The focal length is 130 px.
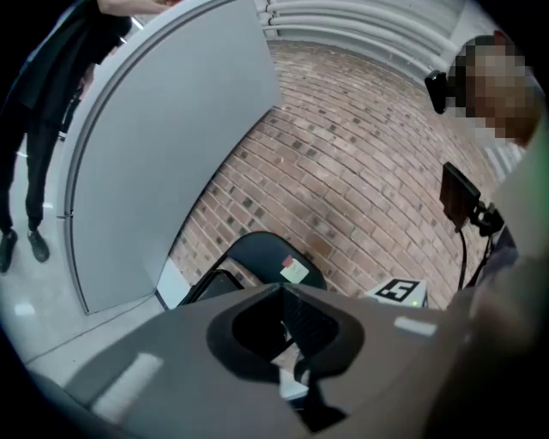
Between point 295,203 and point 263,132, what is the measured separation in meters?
0.41

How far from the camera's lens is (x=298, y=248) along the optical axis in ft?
1.66

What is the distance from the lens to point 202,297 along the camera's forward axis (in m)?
0.45

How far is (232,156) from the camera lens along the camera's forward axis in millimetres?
611

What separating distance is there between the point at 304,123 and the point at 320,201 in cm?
39.2

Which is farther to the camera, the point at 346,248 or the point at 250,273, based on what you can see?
the point at 250,273

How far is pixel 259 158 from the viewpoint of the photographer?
57.4 centimetres

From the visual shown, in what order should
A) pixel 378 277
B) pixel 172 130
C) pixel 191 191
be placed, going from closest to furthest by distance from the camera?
pixel 172 130
pixel 378 277
pixel 191 191

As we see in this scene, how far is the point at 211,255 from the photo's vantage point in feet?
1.98

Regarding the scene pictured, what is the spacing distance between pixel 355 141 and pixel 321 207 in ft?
1.14

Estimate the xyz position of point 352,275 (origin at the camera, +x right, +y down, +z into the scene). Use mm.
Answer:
(294, 221, 446)

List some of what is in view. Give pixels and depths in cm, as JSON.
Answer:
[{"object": "chair", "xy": [256, 257], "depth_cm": 50.0}]

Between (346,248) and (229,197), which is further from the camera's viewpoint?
(229,197)

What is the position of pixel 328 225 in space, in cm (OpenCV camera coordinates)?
(20.0, 2.1, 48.2)

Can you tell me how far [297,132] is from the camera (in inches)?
21.20

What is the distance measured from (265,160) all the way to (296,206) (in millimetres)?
259

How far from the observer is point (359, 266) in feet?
1.45

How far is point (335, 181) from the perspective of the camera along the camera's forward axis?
486mm
